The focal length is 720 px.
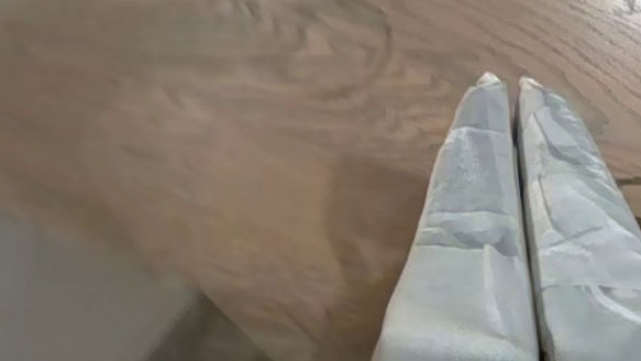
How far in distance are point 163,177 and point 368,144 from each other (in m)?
0.266

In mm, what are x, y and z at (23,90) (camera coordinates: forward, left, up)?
(939, 354, 111)

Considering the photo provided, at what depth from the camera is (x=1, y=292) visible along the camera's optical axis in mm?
922

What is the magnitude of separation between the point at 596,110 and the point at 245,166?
41.8 cm

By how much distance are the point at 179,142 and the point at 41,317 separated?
254 mm

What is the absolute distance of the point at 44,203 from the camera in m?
0.989

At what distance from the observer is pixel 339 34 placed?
2.620 feet

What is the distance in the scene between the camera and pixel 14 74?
93.3 centimetres

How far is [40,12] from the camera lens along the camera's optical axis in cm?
89.4

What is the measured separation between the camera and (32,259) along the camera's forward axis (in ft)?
3.194

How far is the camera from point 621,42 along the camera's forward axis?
71.0 centimetres

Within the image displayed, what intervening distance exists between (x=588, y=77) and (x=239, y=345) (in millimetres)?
566

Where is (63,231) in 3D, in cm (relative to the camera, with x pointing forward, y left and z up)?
(99.8, 32.4, -6.4)

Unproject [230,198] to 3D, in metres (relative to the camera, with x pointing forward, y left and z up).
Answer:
(0.912, 0.105, -0.021)

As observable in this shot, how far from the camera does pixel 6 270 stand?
95.1cm

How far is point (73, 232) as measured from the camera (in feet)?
3.261

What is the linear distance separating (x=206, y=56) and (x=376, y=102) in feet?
0.673

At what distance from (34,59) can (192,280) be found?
32.9cm
